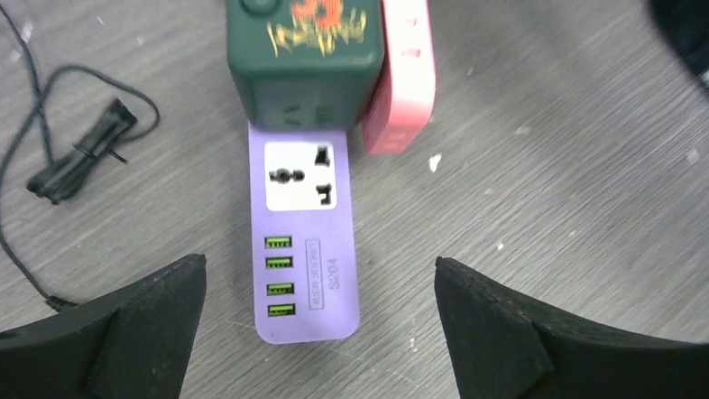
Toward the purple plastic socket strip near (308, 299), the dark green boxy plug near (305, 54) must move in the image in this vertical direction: down.
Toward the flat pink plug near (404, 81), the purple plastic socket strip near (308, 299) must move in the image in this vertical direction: up.
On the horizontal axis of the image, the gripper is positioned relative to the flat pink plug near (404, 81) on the left.
